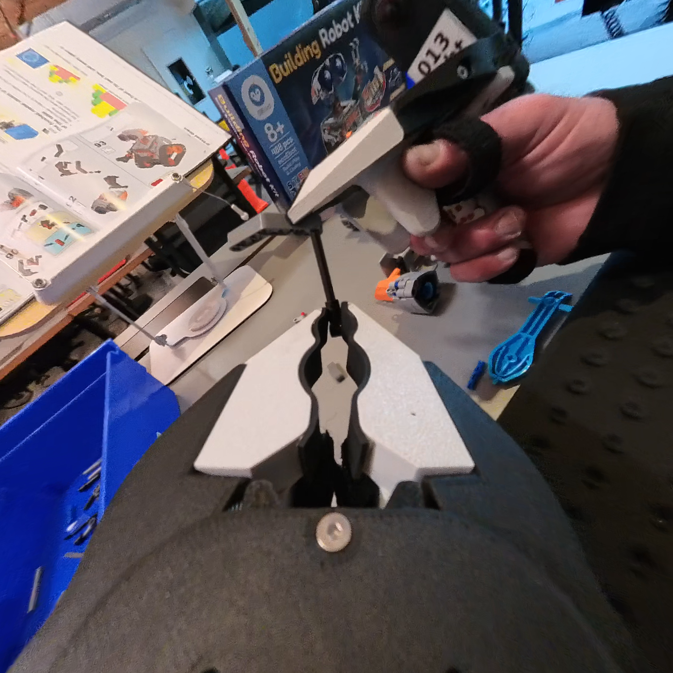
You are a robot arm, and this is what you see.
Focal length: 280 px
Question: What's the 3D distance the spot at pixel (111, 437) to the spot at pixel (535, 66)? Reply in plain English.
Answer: ~83.4 centimeters

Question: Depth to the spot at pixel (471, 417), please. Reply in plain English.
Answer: 7.5 centimeters.

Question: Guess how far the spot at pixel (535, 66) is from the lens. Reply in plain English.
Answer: About 51.6 centimeters.

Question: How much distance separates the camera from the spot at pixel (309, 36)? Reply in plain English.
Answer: Roughly 38.3 centimeters from the viewpoint.

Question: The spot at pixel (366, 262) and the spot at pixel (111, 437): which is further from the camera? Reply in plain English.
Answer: the spot at pixel (366, 262)

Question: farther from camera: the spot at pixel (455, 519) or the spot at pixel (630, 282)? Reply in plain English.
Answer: Probably the spot at pixel (630, 282).

